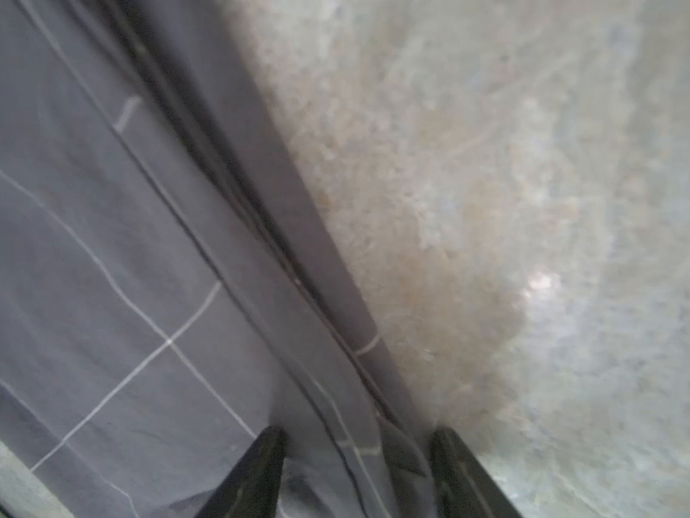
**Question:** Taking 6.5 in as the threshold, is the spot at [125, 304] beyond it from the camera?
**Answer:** no

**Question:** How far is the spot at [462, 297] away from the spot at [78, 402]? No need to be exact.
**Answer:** 6 in

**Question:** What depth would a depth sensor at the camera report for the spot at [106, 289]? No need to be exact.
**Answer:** 4 in

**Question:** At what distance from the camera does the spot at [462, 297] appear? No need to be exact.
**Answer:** 3 in

